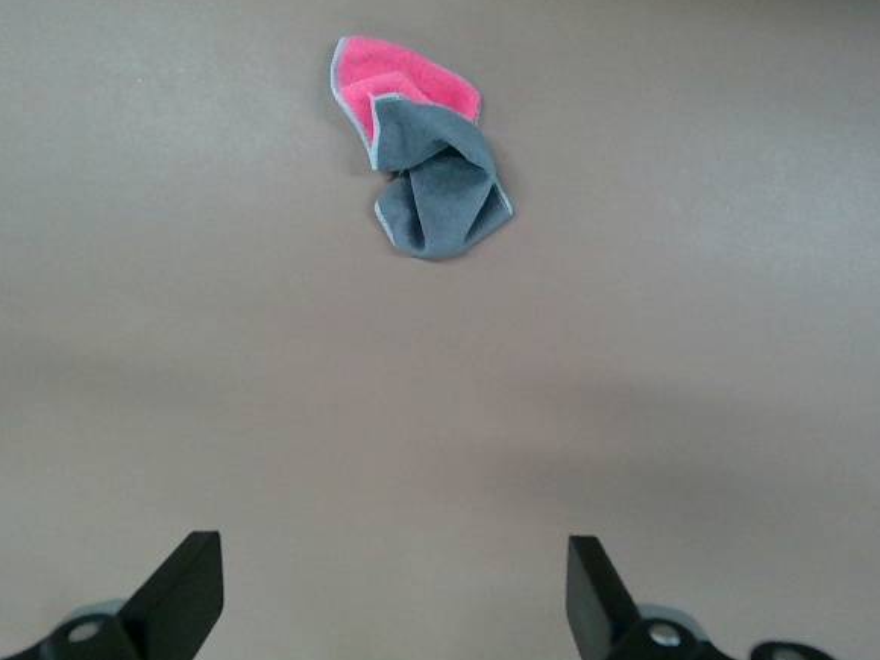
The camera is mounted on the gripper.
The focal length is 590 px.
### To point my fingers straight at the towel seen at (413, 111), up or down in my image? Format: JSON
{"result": "up"}

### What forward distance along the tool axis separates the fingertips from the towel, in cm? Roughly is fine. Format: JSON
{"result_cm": 33}

